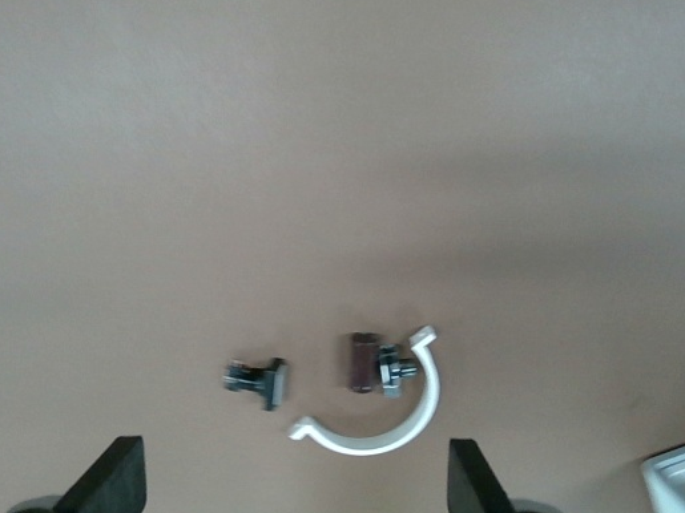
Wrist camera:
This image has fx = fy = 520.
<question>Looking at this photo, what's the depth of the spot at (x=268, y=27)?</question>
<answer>roughly 48.8 cm</answer>
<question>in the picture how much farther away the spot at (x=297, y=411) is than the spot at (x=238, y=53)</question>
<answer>roughly 9.7 cm</answer>
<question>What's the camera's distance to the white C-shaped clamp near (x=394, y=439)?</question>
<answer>roughly 58.5 cm</answer>
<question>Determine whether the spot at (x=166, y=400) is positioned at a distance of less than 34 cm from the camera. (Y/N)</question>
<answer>N</answer>
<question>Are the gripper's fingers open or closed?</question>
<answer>The gripper's fingers are open, with a wide gap between them.</answer>
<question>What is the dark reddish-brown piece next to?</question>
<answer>It is next to a dark metallic fitting, by the white curved piece.</answer>
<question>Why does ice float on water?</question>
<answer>Ice floats because it is less dense than liquid water.</answer>
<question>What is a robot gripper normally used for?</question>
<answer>Grasping and moving objects.</answer>
